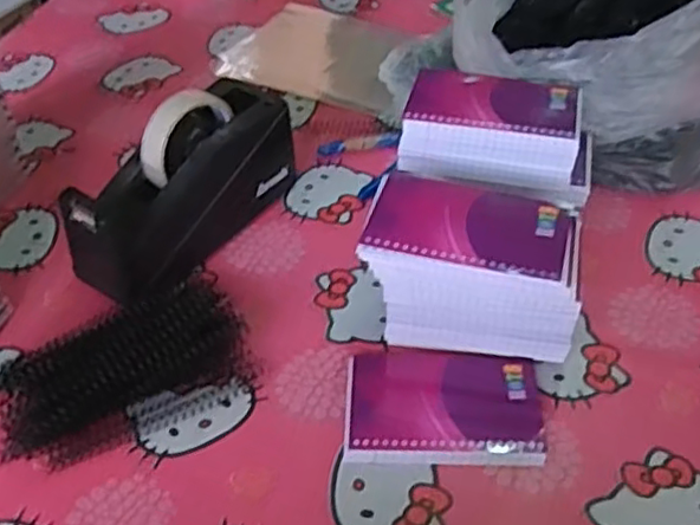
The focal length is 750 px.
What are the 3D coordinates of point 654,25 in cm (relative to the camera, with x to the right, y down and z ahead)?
(24.0, -18.7, 58.4)

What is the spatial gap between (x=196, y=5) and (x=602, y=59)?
0.592 m

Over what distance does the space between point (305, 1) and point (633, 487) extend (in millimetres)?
768

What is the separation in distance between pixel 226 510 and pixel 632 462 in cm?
26.4

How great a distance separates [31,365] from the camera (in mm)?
524

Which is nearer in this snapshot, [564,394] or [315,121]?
[564,394]

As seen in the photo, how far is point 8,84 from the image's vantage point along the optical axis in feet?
2.828

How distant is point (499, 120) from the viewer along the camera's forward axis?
0.566 m

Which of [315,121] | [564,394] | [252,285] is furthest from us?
[315,121]

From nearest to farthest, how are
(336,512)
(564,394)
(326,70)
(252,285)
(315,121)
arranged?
(336,512)
(564,394)
(252,285)
(315,121)
(326,70)

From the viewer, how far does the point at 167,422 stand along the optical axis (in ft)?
1.709

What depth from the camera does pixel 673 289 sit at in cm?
59.3

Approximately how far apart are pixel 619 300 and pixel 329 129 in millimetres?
343

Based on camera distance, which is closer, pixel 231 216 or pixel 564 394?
pixel 564 394

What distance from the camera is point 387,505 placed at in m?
0.470

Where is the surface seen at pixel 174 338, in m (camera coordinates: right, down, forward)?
(-0.127, 0.055, 0.545)

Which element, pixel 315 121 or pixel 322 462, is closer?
pixel 322 462

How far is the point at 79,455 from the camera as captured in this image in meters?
0.505

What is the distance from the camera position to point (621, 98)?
623 millimetres

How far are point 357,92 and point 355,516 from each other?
0.713 m

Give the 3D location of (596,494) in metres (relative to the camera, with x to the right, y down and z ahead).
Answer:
(0.156, 0.147, 0.470)

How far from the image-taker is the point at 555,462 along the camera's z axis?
1.596 ft

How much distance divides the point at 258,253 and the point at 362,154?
0.530 feet
